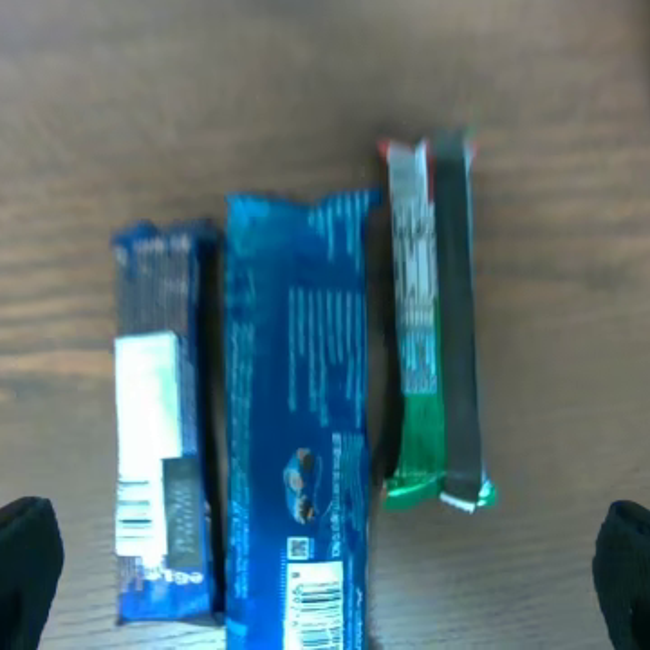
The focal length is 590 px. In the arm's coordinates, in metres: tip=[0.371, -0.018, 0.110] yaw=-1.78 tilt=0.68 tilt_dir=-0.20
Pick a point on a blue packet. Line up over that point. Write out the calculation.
Blue packet: at (295, 434)
Where the gripper would land: (321, 501)
Error right in the picture ≈ -0.008 m
Error up in the picture ≈ 0.020 m
Picture right, in the arm's axes = (cos(yaw), sin(yaw)) = (cos(-1.78), sin(-1.78)) = (-0.208, -0.978)
Picture up, in the arm's axes = (-sin(yaw), cos(yaw)) = (0.978, -0.208)
Move = error right × picture right + error up × picture up = -0.008 × (-0.208, -0.978) + 0.020 × (0.978, -0.208) = (0.021, 0.004) m
New position = tip + move = (0.371, -0.018) + (0.021, 0.004) = (0.392, -0.014) m
Length of the move = √(0.021² + 0.004²) = 0.021 m
Lined up to begin with (within 0.02 m)? 0.021 ≥ 0.02, so no
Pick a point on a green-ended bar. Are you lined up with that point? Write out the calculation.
Green-ended bar: at (436, 325)
Where the gripper would land: (321, 501)
Error right in the picture ≈ 0.038 m
Error up in the picture ≈ 0.057 m
Picture right, in the arm's axes = (cos(yaw), sin(yaw)) = (cos(-1.78), sin(-1.78)) = (-0.208, -0.978)
Picture up, in the arm's axes = (-sin(yaw), cos(yaw)) = (0.978, -0.208)
Move = error right × picture right + error up × picture up = 0.038 × (-0.208, -0.978) + 0.057 × (0.978, -0.208) = (0.048, -0.049) m
New position = tip + move = (0.371, -0.018) + (0.048, -0.049) = (0.419, -0.067) m
Length of the move = √(0.048² + (-0.049)²) = 0.069 m
Lined up (within 0.02 m)? 0.069 ≥ 0.02, so no
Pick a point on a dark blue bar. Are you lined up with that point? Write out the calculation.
Dark blue bar: at (159, 416)
Where the gripper would land: (321, 501)
Error right in the picture ≈ -0.054 m
Error up in the picture ≈ 0.025 m
Picture right, in the arm's axes = (cos(yaw), sin(yaw)) = (cos(-1.78), sin(-1.78)) = (-0.208, -0.978)
Picture up, in the arm's axes = (-sin(yaw), cos(yaw)) = (0.978, -0.208)
Move = error right × picture right + error up × picture up = -0.054 × (-0.208, -0.978) + 0.025 × (0.978, -0.208) = (0.036, 0.048) m
New position = tip + move = (0.371, -0.018) + (0.036, 0.048) = (0.407, 0.030) m
Length of the move = √(0.036² + 0.048²) = 0.060 m
Lined up (within 0.02 m)? 0.060 ≥ 0.02, so no
